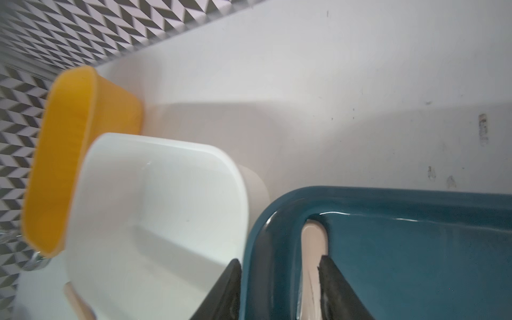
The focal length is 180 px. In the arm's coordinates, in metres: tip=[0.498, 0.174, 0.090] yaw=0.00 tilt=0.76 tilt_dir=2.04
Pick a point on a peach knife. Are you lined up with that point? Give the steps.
Peach knife: pixel (313, 243)
Where the gripper would land, going straight down: (294, 245)
Offset right in the image ≈ 0.014 m
Offset up in the image ≈ 0.002 m
Image right, in the arm's axes = (cos(yaw), sin(yaw)) = (cos(0.00), sin(0.00)) = (1.000, 0.000)
Image up, in the arm's axes = (-sin(yaw), cos(yaw)) = (0.000, 1.000)
Move = offset right · image right + offset up · image up = 0.014 · (1.000, 0.000) + 0.002 · (0.000, 1.000) = (0.014, 0.002) m
Goal = tip + move = (0.498, 0.174) + (0.014, 0.002) = (0.512, 0.176) m
Length of the move = √(0.014² + 0.002²) = 0.014 m
Lined up (within 0.02 m)? 0.014 < 0.02, so yes
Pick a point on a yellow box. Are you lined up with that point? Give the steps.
Yellow box: pixel (68, 152)
Where the gripper would land, going straight down: (294, 245)
Offset right in the image ≈ -0.412 m
Offset up in the image ≈ 0.112 m
Image right, in the arm's axes = (cos(yaw), sin(yaw)) = (cos(0.00), sin(0.00)) = (1.000, 0.000)
Image up, in the arm's axes = (-sin(yaw), cos(yaw)) = (0.000, 1.000)
Move = offset right · image right + offset up · image up = -0.412 · (1.000, 0.000) + 0.112 · (0.000, 1.000) = (-0.412, 0.112) m
Goal = tip + move = (0.498, 0.174) + (-0.412, 0.112) = (0.086, 0.286) m
Length of the move = √((-0.412)² + 0.112²) = 0.427 m
Lined up (within 0.02 m)? 0.427 ≥ 0.02, so no
